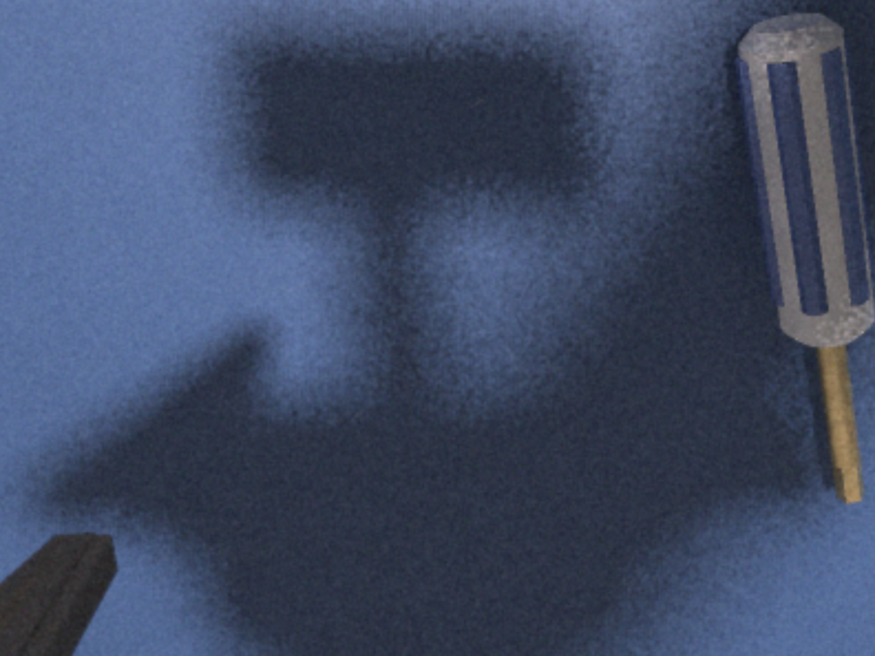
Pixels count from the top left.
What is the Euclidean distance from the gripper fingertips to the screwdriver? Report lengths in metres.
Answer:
From the fingertips, the distance to the screwdriver comes to 0.129 meters.
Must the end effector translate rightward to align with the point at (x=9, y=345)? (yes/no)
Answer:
No.
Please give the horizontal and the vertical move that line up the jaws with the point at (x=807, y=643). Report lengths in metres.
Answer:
In the plane normal to the approach direction, the tool must move to align with the point at (x=807, y=643) by 0.070 meters right and 0.139 meters down.
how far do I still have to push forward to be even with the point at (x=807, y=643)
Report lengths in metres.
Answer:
The point at (x=807, y=643) lies ahead of the gripper tips, along the gripper axis, by 0.139 meters.
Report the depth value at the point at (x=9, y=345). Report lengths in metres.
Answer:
Relative to the camera, the point at (x=9, y=345) sits at a depth of 0.251 meters.
